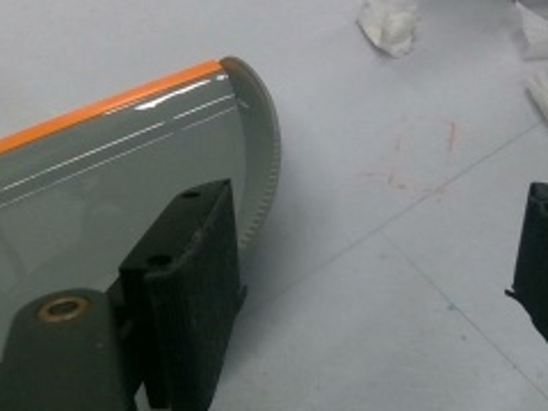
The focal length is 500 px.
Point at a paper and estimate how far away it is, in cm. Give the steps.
Location: (387, 21)
Opposite edges: (360, 18), (415, 33)
Span in pixels = sqrt((415 - 360)**2 + (33 - 18)**2) = 57 px
Actual span ~ 3.1 cm
Depth = focal length * actual span / span in pixels = 500 * 3.1 / 57 = 27.2 cm
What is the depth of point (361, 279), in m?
0.18
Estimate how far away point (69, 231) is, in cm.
19.7
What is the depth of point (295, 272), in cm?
18.5
